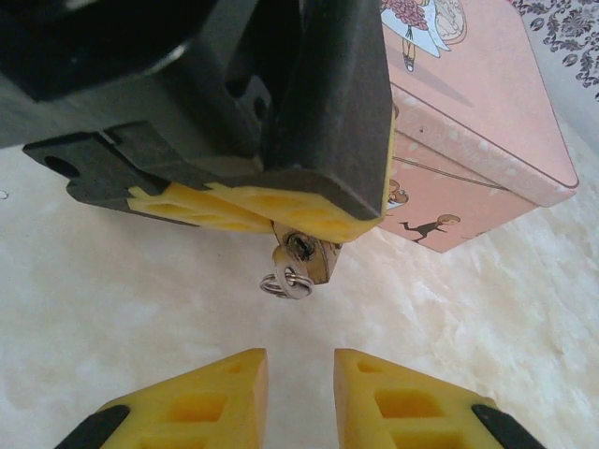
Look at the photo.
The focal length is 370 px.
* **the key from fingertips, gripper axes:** left: 2 millimetres, up: 16 millimetres, forward: 17 millimetres
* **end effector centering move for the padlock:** right: 5 millimetres, up: 17 millimetres
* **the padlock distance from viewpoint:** 110 millimetres
